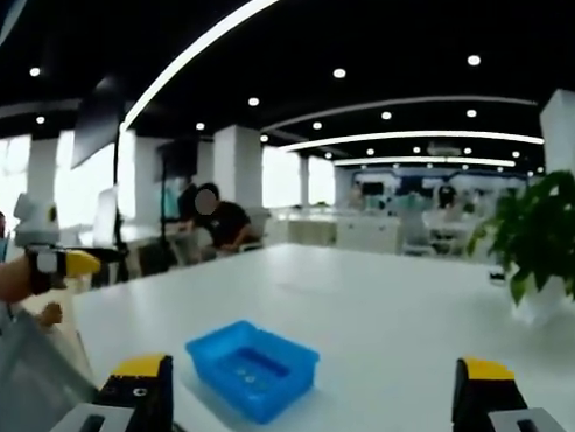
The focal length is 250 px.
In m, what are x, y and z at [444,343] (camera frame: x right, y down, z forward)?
(0.287, 0.232, 0.342)

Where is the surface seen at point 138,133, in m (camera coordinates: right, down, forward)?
(-2.626, -1.479, 3.593)

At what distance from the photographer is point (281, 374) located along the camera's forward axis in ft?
1.036

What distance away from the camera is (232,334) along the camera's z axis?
0.378 m

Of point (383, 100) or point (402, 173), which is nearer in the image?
point (383, 100)

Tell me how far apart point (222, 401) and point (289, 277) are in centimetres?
57.6

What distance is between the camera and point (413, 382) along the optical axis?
0.263 m

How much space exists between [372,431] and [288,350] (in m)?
0.172

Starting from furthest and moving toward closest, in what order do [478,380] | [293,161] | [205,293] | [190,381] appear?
[293,161] > [205,293] > [190,381] > [478,380]

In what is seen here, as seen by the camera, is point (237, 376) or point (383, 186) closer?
point (237, 376)

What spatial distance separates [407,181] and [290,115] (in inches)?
107.26

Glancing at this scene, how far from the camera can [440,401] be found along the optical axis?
21.0 cm

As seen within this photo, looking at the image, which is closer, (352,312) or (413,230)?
(352,312)

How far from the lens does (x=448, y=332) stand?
377 millimetres

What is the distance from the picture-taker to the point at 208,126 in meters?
4.175

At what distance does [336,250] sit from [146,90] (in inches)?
108.54

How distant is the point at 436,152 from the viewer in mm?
4323

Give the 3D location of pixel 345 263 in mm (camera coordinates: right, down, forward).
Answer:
(237, 192, 974)

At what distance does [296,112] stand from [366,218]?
2.239m

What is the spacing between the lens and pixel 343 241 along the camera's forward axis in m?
2.876

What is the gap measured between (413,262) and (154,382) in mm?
1050

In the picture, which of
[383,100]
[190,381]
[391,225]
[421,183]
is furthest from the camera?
[421,183]

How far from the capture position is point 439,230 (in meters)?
2.303
